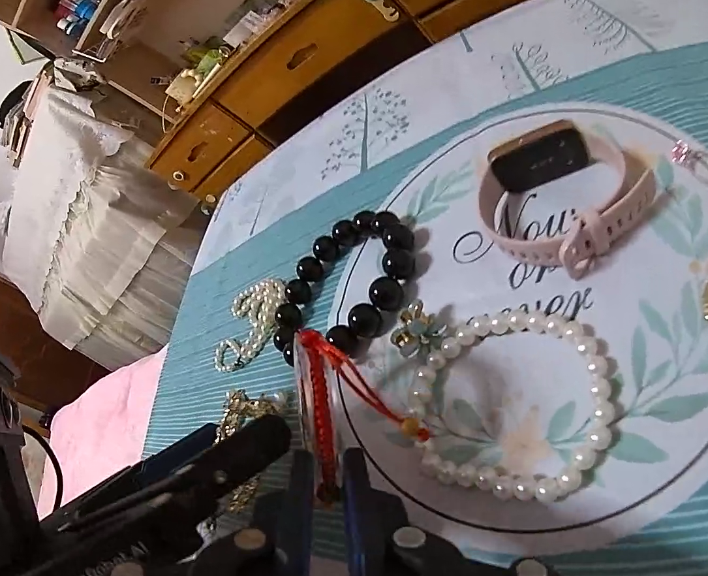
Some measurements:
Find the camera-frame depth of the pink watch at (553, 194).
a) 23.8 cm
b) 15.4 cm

b)

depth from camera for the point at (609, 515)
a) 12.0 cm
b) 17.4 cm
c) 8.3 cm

c)

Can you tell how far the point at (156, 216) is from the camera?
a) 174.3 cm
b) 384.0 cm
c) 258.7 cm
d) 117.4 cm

d)

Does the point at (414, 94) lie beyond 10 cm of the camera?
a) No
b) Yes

b)

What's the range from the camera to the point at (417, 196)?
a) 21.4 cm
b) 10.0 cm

a)

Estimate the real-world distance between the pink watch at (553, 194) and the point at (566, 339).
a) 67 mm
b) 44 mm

a)

